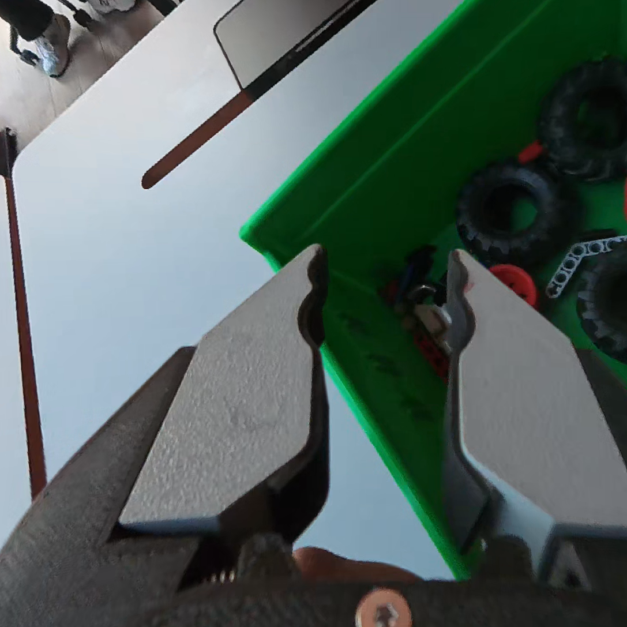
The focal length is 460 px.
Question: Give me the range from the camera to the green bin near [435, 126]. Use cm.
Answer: About 20 centimeters.

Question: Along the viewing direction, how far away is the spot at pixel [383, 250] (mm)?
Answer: About 247 millimeters.

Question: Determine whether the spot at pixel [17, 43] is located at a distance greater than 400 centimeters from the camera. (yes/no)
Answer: No.

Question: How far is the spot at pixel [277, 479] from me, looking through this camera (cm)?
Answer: About 7 centimeters.

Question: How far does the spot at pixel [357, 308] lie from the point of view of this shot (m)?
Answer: About 0.23 meters.

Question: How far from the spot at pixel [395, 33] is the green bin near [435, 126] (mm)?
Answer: About 161 millimeters.

